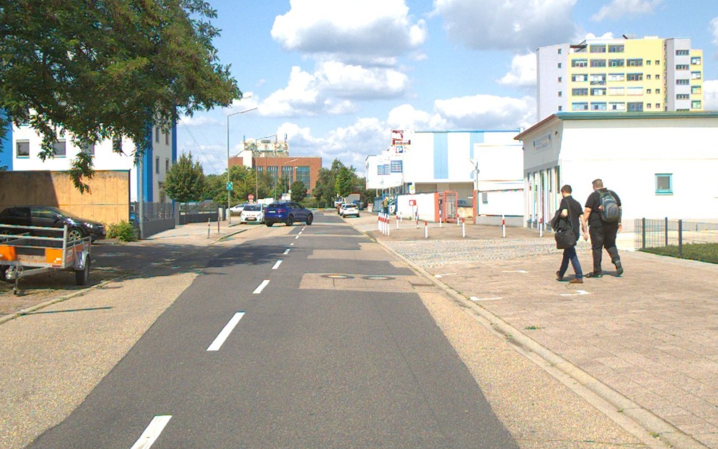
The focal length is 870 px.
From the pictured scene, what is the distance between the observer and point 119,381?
7749mm

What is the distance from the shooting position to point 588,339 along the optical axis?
402 inches

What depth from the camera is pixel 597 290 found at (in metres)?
15.3

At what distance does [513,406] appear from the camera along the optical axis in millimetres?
6867

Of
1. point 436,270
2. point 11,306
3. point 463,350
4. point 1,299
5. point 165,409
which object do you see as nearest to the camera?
point 165,409

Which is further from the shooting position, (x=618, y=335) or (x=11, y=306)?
(x=11, y=306)

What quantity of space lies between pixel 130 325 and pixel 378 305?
4.18 metres

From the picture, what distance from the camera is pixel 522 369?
28.0 ft

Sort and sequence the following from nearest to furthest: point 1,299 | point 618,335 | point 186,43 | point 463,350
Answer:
point 463,350 < point 618,335 < point 1,299 < point 186,43

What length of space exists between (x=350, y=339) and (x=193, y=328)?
2303mm

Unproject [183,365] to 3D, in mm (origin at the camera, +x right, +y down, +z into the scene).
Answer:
(-1697, 1295, 8393)

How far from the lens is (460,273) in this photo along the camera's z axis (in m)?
20.2

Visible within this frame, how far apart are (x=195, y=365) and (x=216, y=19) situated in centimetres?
1751

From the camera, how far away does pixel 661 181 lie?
3465 cm

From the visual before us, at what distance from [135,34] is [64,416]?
15.2m

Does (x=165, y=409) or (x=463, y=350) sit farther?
(x=463, y=350)

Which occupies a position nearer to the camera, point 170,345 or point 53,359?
point 53,359

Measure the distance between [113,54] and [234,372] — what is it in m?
12.7

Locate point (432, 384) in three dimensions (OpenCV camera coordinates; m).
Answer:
(0.63, 1.31, 7.54)

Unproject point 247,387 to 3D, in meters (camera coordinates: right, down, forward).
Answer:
(-0.94, 1.30, 7.32)

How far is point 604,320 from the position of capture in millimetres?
11582

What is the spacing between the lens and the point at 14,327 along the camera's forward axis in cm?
1205

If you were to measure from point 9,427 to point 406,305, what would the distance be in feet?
29.0
